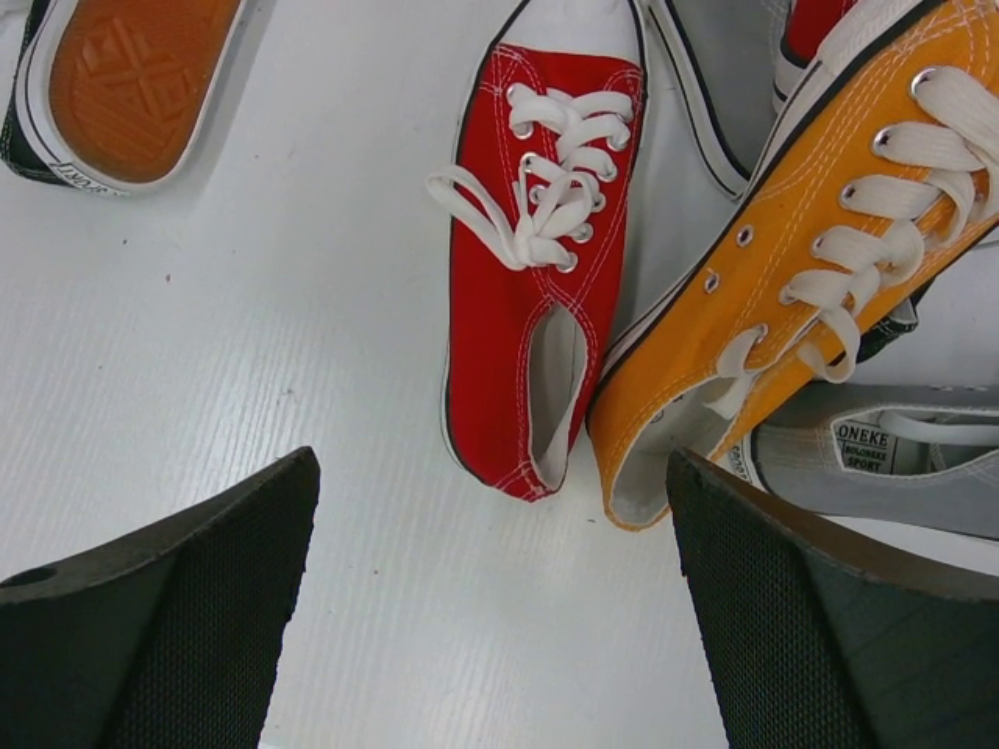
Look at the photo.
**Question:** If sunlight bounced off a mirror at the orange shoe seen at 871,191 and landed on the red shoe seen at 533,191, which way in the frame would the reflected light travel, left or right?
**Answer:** left

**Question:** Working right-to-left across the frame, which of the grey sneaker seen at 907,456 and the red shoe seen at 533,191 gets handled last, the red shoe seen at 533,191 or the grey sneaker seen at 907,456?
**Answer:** the red shoe

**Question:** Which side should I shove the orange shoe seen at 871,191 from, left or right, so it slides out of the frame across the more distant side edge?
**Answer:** right

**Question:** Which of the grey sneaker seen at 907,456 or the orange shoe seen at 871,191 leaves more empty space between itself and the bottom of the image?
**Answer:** the orange shoe

